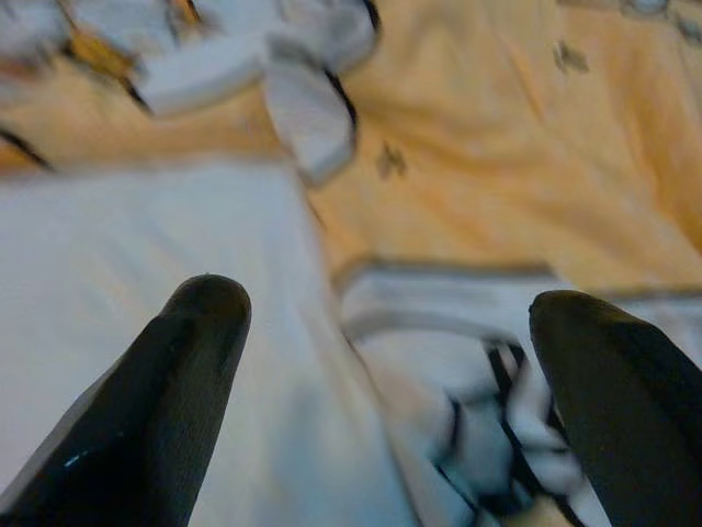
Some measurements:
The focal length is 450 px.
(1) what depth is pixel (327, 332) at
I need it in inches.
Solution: That's 8.4 in.
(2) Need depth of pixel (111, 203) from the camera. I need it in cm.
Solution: 26.2 cm or so.
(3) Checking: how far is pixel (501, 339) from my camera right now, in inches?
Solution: 8.0 in.
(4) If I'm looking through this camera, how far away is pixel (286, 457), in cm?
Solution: I'd say 17.9 cm.
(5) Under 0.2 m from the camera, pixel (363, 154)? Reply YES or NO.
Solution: NO.
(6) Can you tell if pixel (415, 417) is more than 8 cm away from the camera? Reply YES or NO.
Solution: YES.
